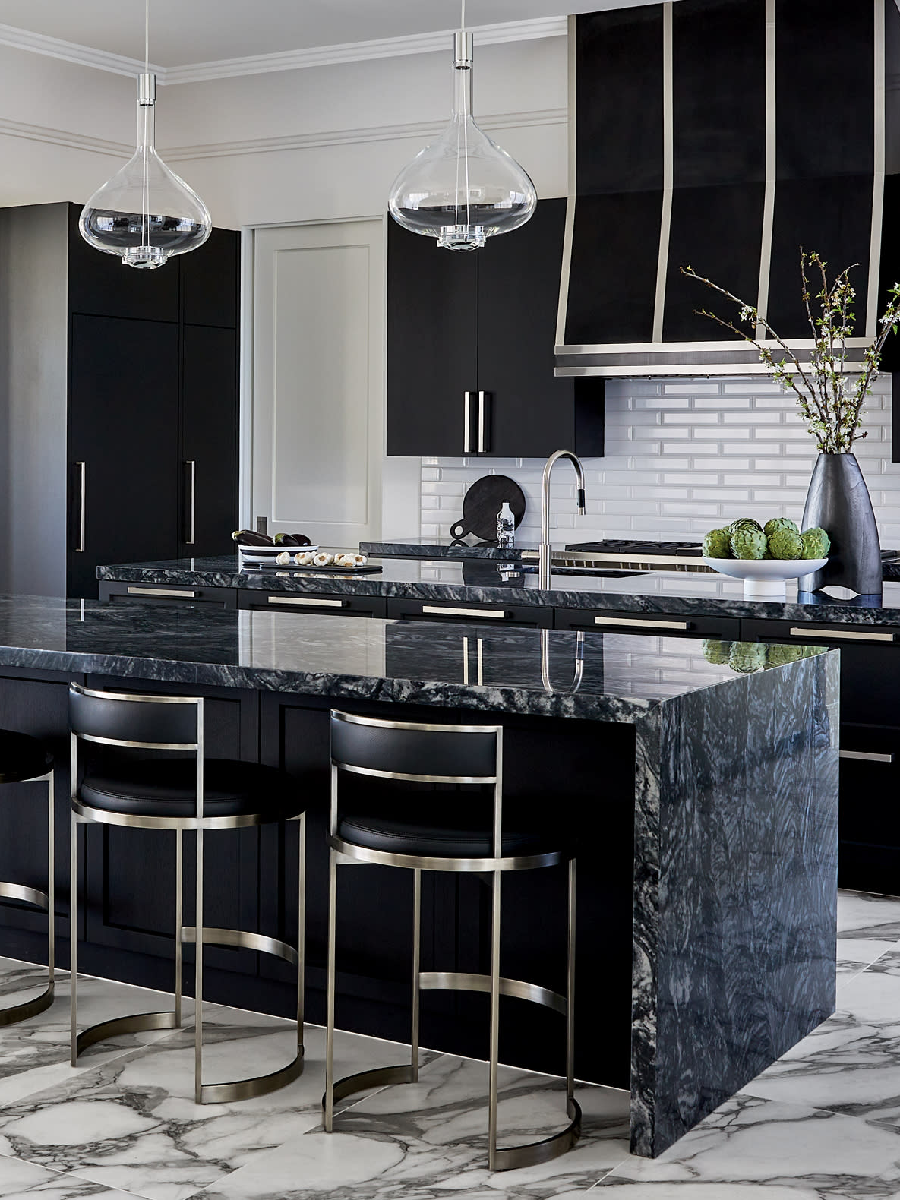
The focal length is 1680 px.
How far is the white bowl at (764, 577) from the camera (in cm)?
532.8
